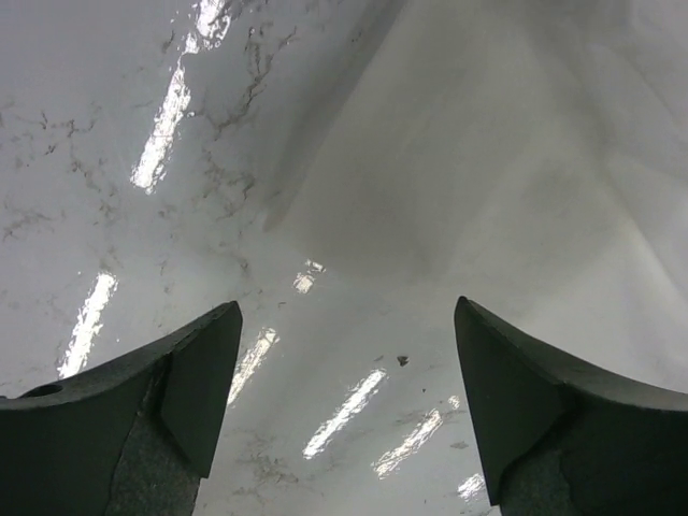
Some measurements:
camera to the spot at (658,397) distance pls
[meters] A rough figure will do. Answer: 0.07 meters
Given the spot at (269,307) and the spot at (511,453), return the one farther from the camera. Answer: the spot at (269,307)
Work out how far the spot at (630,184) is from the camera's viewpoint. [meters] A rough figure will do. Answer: 0.16 meters
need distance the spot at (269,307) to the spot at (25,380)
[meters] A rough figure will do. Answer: 0.11 meters
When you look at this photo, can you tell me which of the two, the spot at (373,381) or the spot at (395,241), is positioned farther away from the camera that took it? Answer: the spot at (373,381)
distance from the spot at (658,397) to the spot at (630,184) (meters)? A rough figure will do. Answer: 0.12 meters
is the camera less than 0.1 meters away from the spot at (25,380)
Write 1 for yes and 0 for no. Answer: 0
